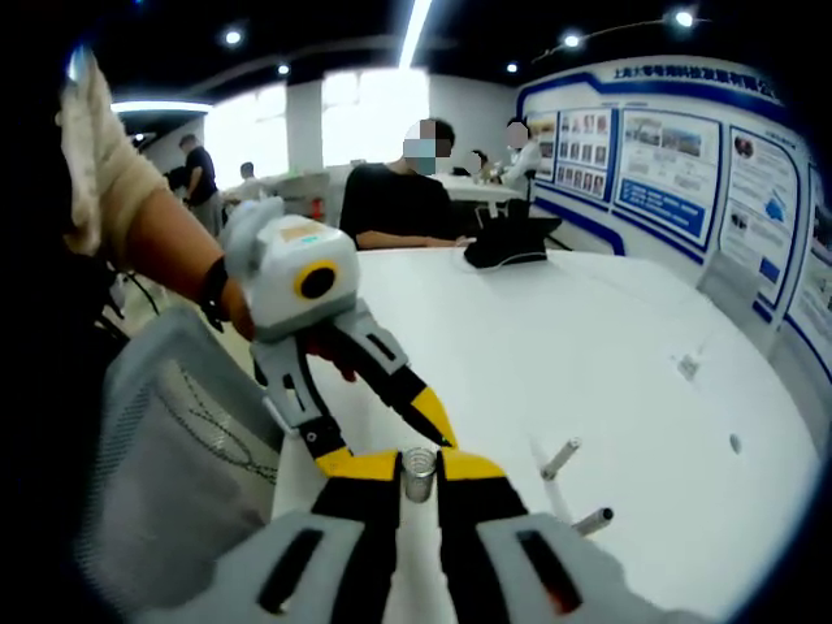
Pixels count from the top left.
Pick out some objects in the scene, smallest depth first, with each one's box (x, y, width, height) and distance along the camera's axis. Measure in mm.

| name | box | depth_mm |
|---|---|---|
| metal cylindrical rod | [572, 508, 42, 29] | 121 |
| black wristband | [199, 257, 30, 75] | 196 |
| metal cylindrical rod | [541, 438, 40, 42] | 198 |
| blue white wall poster | [554, 108, 58, 92] | 2323 |
| blue white wall poster | [528, 113, 28, 68] | 2951 |

